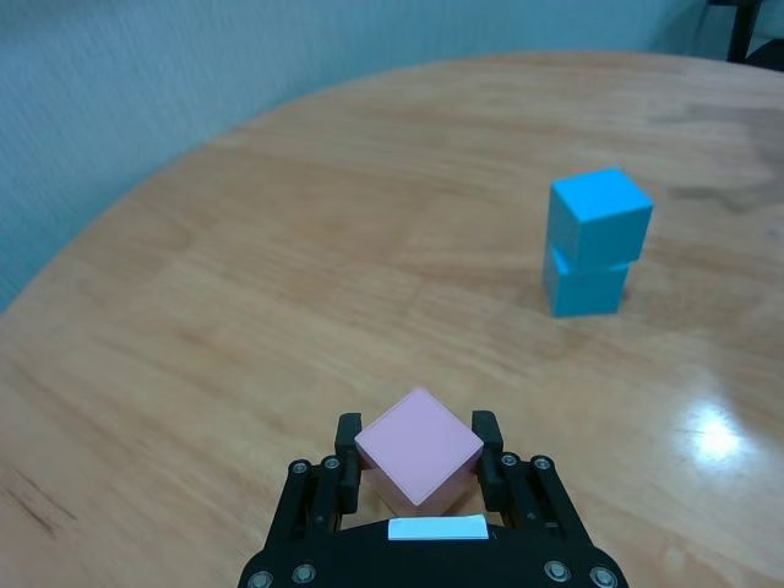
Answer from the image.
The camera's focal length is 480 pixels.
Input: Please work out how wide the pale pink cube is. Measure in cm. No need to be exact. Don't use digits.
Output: Four centimetres
